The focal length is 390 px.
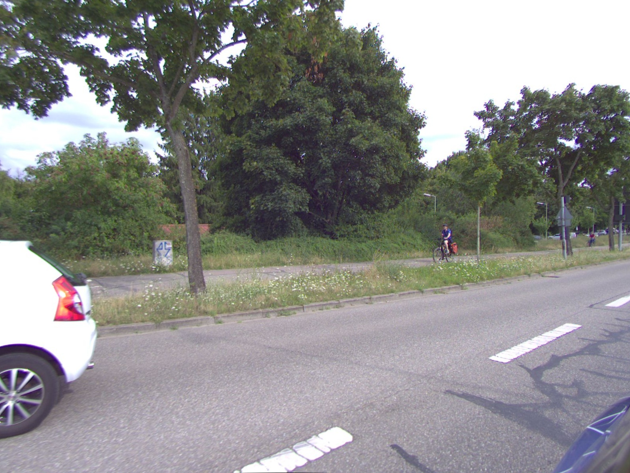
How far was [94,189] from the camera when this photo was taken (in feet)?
43.8

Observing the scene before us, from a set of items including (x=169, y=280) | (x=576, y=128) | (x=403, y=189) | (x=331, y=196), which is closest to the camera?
(x=169, y=280)

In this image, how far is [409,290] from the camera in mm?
10450

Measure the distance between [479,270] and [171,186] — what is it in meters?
34.7

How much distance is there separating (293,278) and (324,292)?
1000 millimetres

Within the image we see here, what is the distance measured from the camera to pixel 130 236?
45.3 feet

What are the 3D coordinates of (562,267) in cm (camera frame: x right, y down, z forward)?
(1070, 127, 1792)

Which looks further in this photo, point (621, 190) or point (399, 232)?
point (621, 190)

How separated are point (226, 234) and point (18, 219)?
7.49 meters

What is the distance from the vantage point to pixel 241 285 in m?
9.04

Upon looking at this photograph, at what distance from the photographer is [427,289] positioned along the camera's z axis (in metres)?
11.0

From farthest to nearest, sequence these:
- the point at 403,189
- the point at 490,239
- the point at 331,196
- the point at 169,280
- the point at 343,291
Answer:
1. the point at 490,239
2. the point at 403,189
3. the point at 331,196
4. the point at 169,280
5. the point at 343,291

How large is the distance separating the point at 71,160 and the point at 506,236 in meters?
30.8

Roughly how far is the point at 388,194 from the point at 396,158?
1.92 meters

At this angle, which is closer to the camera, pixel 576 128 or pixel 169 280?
pixel 169 280

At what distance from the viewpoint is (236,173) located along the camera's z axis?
787 inches

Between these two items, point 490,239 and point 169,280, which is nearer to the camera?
point 169,280

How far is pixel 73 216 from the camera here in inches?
512

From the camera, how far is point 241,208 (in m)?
19.2

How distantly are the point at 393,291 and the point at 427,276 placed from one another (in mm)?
2697

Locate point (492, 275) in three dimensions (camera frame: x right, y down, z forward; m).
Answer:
(5.98, 1.25, 13.73)

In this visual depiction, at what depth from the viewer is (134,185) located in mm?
16486

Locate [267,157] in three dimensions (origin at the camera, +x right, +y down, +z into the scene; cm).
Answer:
(-217, -348, 1767)
